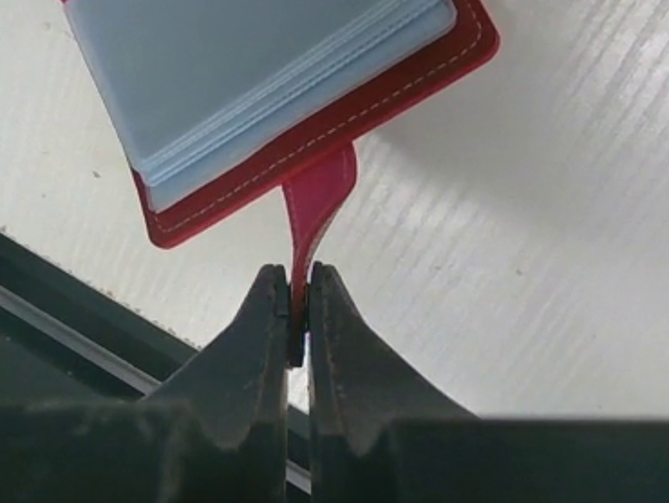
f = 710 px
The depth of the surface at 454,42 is 6.0 in.
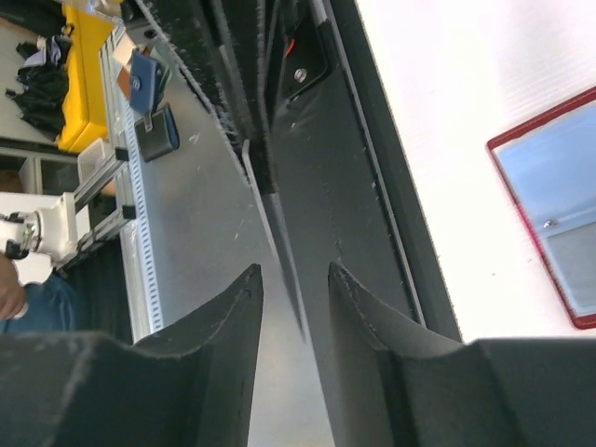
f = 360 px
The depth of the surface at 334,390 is 15.6 in.
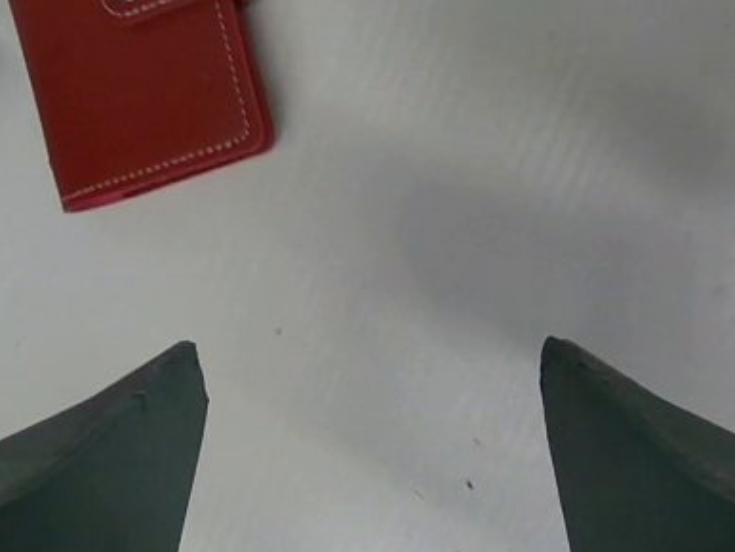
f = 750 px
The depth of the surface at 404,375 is 8.4 in.
